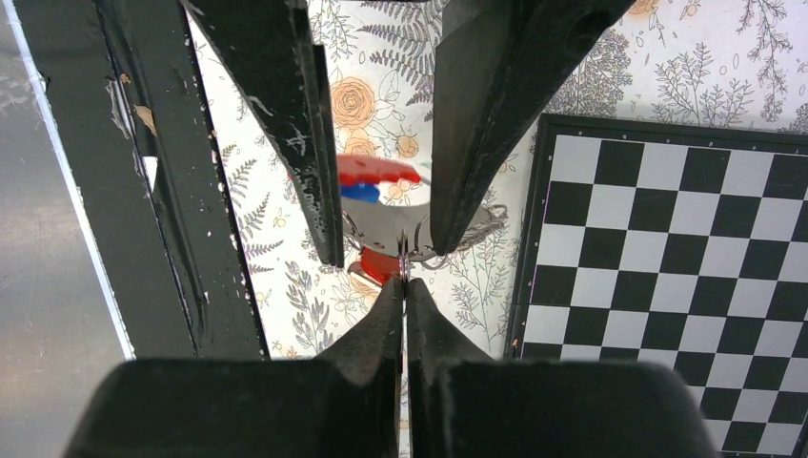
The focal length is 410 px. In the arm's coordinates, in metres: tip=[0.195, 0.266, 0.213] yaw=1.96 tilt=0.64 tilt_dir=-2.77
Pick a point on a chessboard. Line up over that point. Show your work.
Chessboard: at (663, 269)
Going straight down, the gripper lands at: (404, 200)
Gap right in the picture ≈ 0.221 m
Gap up in the picture ≈ -0.060 m
Picture right, in the arm's axes = (cos(yaw), sin(yaw)) = (cos(1.96), sin(1.96)) = (-0.379, 0.925)
Picture up, in the arm's axes = (-sin(yaw), cos(yaw)) = (-0.925, -0.379)
Move = gap right · picture right + gap up · picture up = 0.221 · (-0.379, 0.925) + (-0.060) · (-0.925, -0.379) = (-0.028, 0.227) m
Target = tip + move = (0.195, 0.266) + (-0.028, 0.227) = (0.167, 0.493) m
Length of the move = √((-0.028)² + 0.227²) = 0.229 m
Lined up before the move (within 0.02 m)? 0.229 ≥ 0.02, so no
